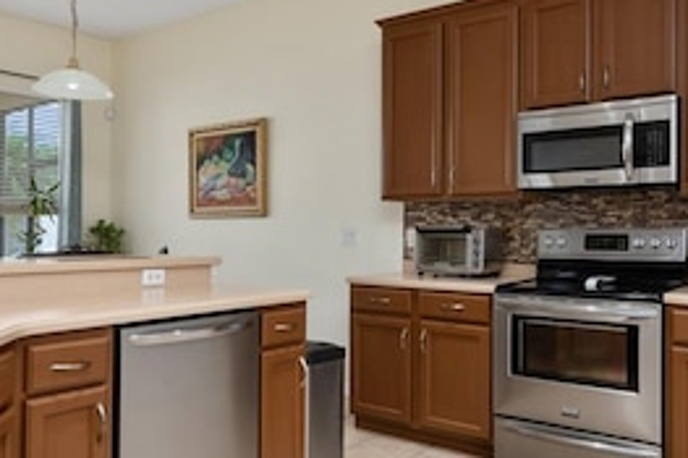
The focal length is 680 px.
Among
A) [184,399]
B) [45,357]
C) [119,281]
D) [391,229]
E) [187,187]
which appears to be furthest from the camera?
[187,187]

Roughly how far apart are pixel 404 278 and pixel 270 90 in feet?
6.23

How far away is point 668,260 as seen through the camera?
10.2 feet

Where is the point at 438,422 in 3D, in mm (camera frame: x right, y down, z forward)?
(471, 979, 3449)

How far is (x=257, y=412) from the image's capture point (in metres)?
2.57

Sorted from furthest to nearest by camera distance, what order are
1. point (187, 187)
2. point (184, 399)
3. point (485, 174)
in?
point (187, 187)
point (485, 174)
point (184, 399)

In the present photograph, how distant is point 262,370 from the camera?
2589mm

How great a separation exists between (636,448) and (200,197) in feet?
11.8

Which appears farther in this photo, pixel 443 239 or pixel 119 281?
pixel 443 239

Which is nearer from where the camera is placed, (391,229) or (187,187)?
(391,229)

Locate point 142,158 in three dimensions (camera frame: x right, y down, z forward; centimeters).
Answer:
(-174, -61, 578)

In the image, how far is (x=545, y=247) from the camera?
11.2 feet

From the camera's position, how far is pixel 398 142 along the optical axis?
3.84 metres

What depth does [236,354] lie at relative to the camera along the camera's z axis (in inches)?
96.9

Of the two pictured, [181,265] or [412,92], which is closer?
[181,265]

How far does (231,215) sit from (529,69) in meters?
2.56

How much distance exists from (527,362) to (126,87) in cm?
434

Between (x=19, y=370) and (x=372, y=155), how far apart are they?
9.02ft

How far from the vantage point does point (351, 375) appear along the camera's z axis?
3778 millimetres

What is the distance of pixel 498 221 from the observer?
12.4ft

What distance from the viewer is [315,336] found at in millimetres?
4609

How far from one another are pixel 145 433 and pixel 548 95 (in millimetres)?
2377

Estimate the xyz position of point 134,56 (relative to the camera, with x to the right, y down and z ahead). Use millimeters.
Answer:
(-1834, -1506, 5872)
